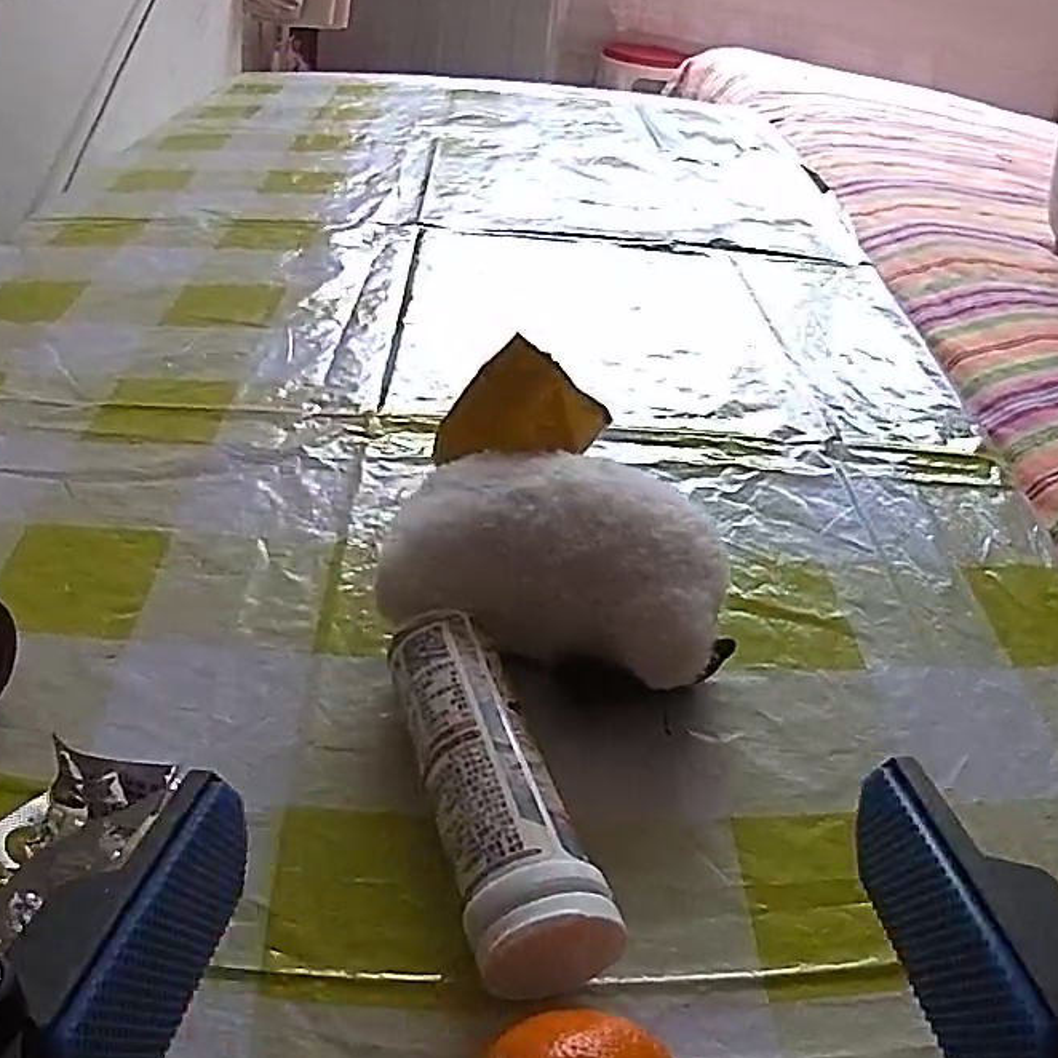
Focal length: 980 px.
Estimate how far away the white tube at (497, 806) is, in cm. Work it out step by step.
Actual size ≈ 2.7 cm
Endpoints: (437, 827), (554, 788)
Size in pixels = √((554 − 437)² + (827 − 788)²) = 123 px
Distance from the camera = focal length × actual size ÷ size in pixels = 980 × 2.7 ÷ 123 = 21.5 cm
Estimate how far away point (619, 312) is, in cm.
49.9
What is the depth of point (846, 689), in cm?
28.6
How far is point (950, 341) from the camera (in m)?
0.57
